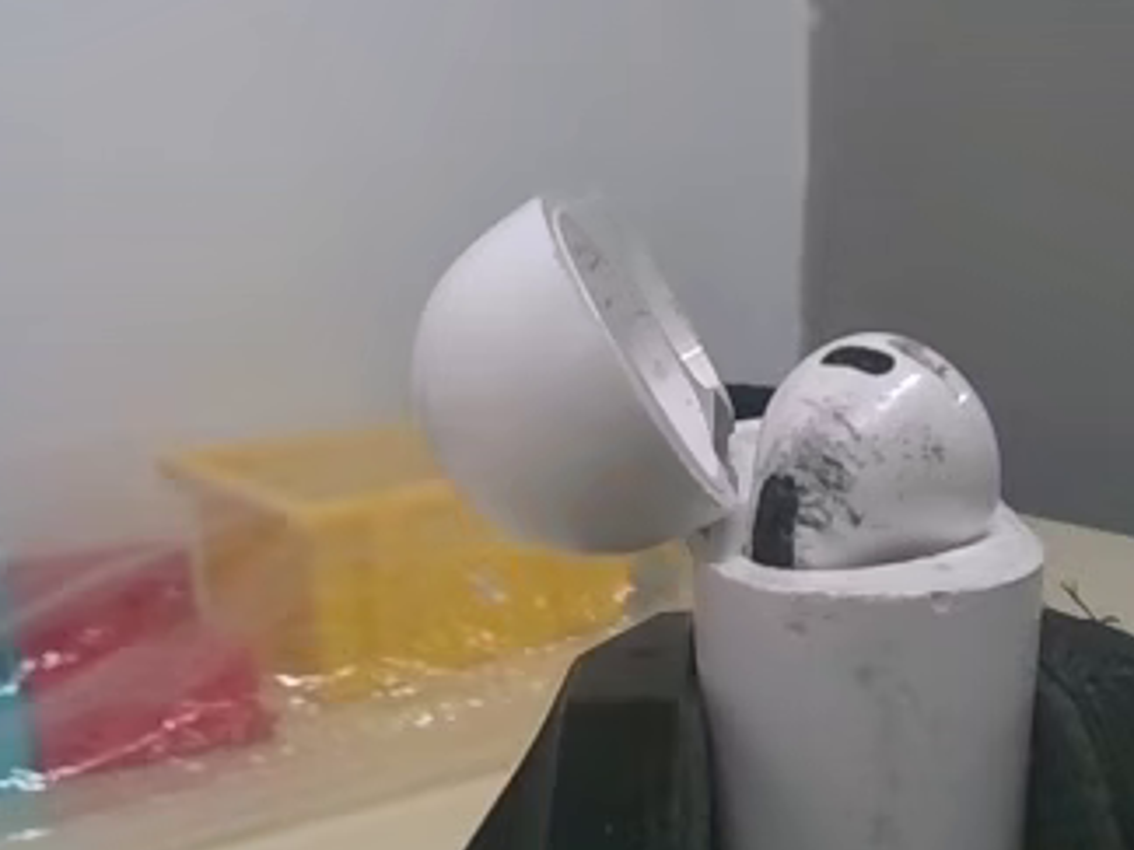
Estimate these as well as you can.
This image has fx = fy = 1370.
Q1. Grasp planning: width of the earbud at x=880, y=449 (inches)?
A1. approx. 0.5 in

